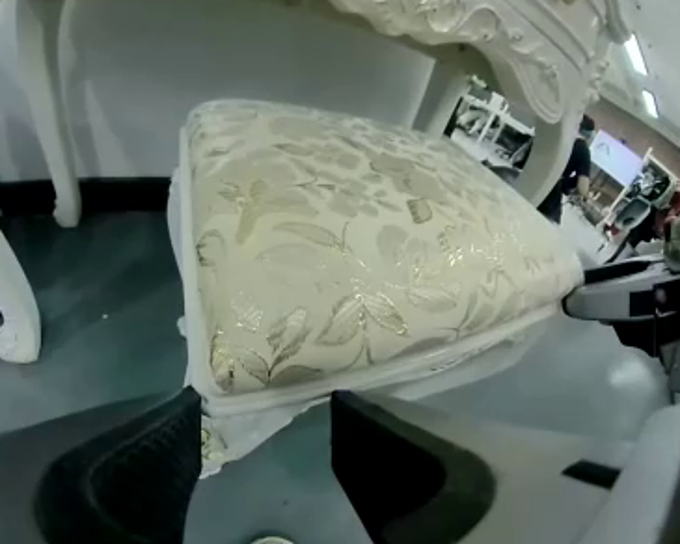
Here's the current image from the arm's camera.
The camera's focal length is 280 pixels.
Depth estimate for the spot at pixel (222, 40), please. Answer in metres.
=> I'd estimate 0.435 metres.
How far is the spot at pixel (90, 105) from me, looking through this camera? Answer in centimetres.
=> Estimated at 38.7 centimetres.
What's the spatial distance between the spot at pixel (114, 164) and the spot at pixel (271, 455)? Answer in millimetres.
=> Just about 716 millimetres.
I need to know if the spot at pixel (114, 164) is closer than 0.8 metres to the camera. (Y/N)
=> Y.
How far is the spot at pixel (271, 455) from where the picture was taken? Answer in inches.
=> About 15.5 inches from the camera.
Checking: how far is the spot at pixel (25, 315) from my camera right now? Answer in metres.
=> That's 0.254 metres.
